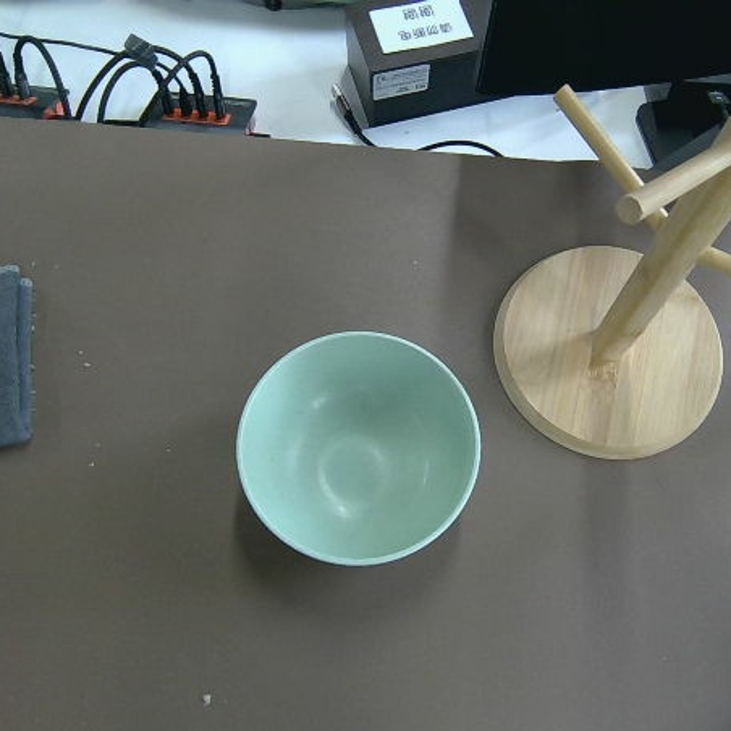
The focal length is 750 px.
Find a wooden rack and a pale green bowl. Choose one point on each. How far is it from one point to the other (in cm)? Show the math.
Wooden rack: pixel (612, 346), depth ≈ 46.4 cm
Pale green bowl: pixel (358, 448), depth ≈ 45.6 cm
Difference in the image plane ≈ 16.9 cm
Depth difference = 46.4 - 45.6 = 0.8 cm
Total distance = √(difference in the image plane² + depth difference²) = √(16.9² + 0.8²) = 16.9 cm
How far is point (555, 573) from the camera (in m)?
0.445
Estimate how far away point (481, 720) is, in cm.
41.4
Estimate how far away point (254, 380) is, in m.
0.483
